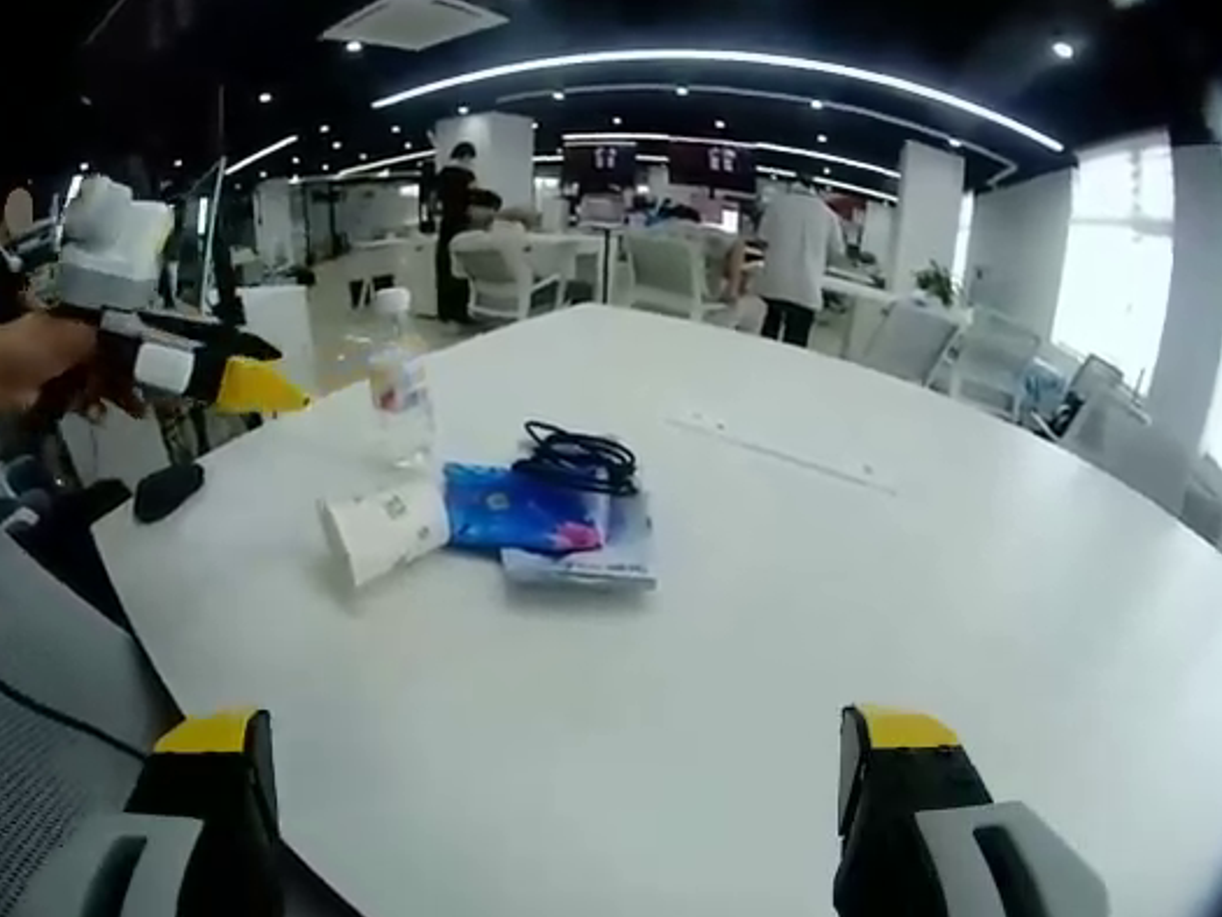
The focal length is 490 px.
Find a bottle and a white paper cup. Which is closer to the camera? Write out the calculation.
Bottle: pixel (394, 368), depth ≈ 42.6 cm
White paper cup: pixel (378, 531), depth ≈ 31.8 cm
Depths: 31.8 < 42.6
Closer to the camera: white paper cup
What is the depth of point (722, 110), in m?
4.17
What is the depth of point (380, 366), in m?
0.42
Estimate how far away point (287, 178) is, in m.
4.47
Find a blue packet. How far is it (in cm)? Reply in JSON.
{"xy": [503, 508], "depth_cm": 39.3}
